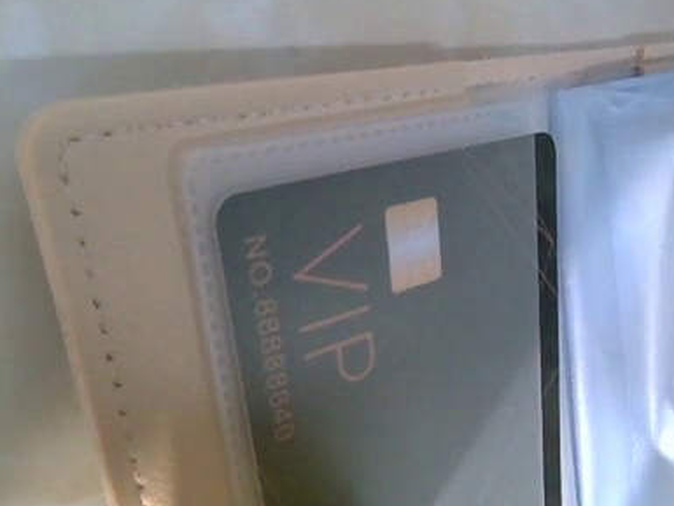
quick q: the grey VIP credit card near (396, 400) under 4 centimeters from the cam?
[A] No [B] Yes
A
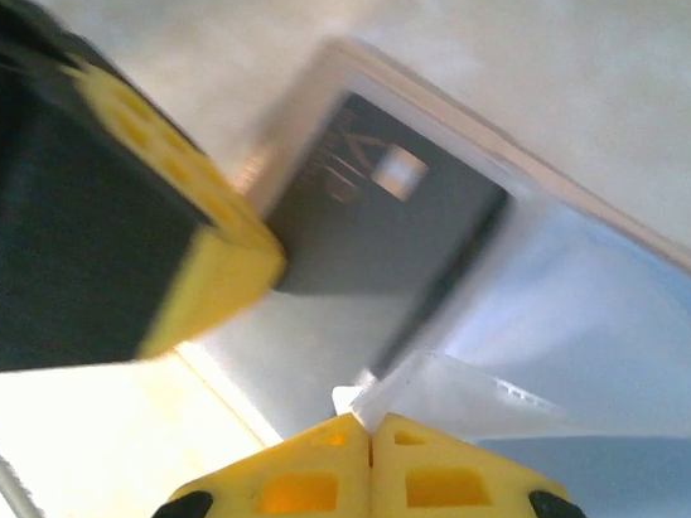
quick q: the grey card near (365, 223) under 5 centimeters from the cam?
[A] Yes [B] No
B
